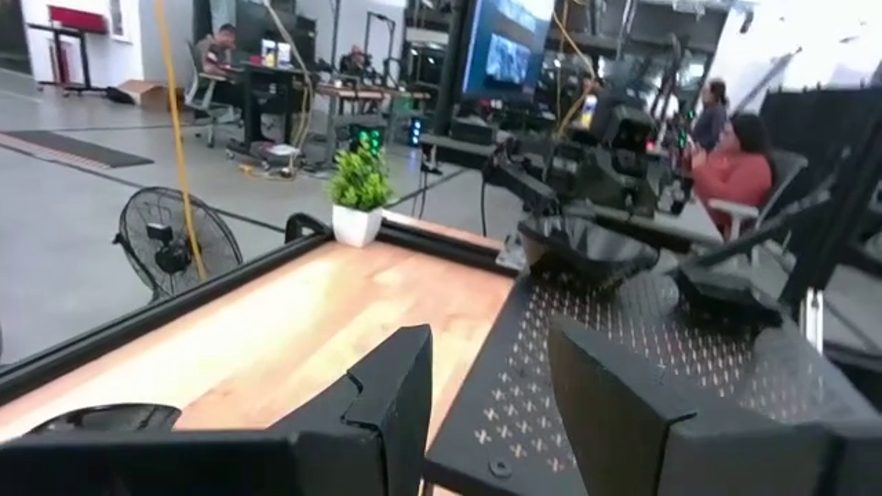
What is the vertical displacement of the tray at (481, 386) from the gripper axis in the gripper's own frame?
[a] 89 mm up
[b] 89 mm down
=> b
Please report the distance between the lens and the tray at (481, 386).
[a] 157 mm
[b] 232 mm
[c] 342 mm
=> b
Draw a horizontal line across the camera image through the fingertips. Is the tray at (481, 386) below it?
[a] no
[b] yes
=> b
